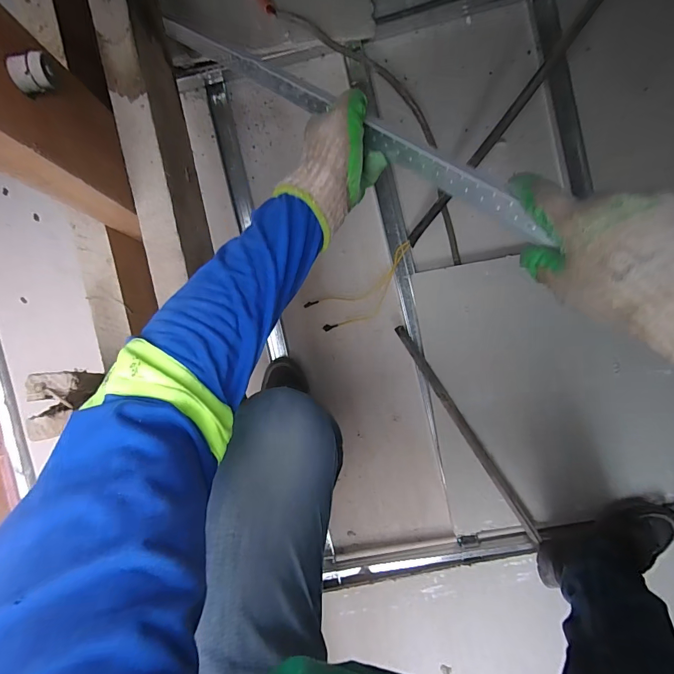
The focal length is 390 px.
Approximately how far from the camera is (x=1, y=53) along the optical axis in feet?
0.93

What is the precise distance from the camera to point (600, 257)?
23.6 cm

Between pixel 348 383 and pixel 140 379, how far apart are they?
71.2cm

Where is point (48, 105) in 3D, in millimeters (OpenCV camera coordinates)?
(-242, -194, 326)

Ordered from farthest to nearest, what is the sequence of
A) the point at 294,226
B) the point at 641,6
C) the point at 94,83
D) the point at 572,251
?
the point at 641,6
the point at 94,83
the point at 294,226
the point at 572,251

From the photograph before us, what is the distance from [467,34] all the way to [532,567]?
48.05 inches

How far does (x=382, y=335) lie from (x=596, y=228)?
2.255ft

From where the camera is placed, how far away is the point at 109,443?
20.8 centimetres

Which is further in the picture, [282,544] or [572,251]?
[282,544]

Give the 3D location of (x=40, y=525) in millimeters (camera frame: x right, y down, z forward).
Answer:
(-130, 83, 170)

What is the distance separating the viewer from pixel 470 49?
89.0 centimetres

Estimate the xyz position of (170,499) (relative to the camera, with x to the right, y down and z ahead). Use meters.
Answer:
(-0.081, 0.079, 0.188)

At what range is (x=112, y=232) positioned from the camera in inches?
18.47

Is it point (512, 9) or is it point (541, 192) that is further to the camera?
point (512, 9)

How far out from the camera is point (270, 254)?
1.042ft

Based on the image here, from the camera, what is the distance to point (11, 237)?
3.010 ft

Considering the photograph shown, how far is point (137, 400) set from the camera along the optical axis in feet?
0.75

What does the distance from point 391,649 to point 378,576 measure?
0.17 meters

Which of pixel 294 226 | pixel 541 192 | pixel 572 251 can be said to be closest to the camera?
pixel 572 251

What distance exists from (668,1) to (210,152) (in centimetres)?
105.9

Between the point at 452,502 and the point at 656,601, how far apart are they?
1.234 feet

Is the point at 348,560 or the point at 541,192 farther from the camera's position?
the point at 348,560

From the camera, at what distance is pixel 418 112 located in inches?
34.86
